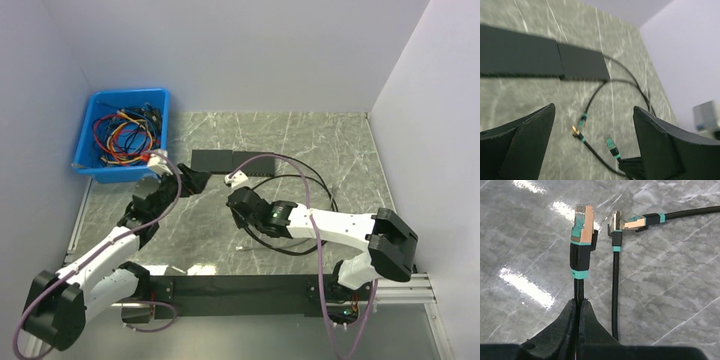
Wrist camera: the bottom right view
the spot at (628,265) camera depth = 9.6 inches
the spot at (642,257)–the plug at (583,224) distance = 5.2 inches
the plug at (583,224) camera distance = 5.0 inches
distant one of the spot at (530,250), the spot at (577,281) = the spot at (530,250)
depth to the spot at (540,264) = 9.6 inches
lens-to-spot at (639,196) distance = 9.6 inches
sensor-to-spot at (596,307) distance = 9.7 inches
